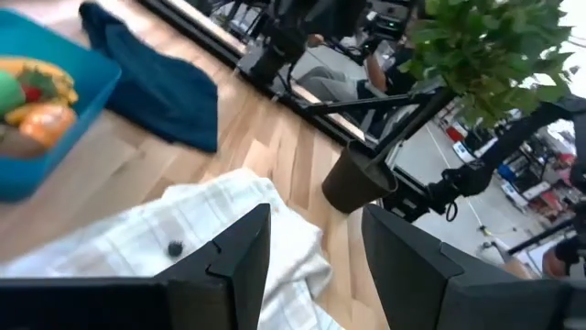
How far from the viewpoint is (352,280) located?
17.91 inches

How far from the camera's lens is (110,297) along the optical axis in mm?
34

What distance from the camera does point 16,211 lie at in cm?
25.3

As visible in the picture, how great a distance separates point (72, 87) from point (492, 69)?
0.53 metres

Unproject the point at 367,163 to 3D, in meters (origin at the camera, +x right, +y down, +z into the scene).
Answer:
(0.139, -0.008, 0.569)

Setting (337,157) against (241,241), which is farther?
(337,157)

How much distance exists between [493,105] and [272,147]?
1.208 ft

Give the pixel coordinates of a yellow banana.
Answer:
(15, 64)

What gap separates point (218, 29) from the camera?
0.77m

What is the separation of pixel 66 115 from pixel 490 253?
14.320ft

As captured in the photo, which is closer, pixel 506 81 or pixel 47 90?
pixel 47 90

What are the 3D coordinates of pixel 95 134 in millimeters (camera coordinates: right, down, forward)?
(-239, -40, 352)

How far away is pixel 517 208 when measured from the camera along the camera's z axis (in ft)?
16.28

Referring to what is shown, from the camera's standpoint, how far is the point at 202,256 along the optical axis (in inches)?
2.58

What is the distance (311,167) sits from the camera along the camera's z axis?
61.1cm

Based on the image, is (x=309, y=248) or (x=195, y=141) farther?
(x=195, y=141)

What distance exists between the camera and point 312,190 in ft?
1.82

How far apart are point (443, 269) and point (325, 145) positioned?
0.67 m
